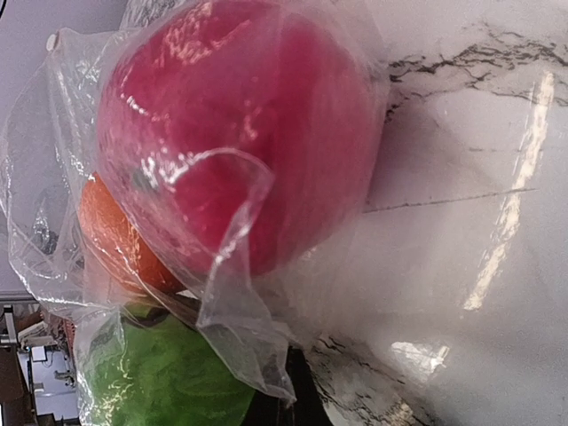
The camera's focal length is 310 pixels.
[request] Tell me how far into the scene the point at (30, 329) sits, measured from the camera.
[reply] Around 1.017 m.
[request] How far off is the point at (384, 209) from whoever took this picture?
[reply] The depth is 0.092 m.
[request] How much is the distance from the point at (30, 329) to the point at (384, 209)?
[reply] It's about 1.589 m.
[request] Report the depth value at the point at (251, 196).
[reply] It's about 0.061 m away.
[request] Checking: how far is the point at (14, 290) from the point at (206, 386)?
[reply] 0.958 m
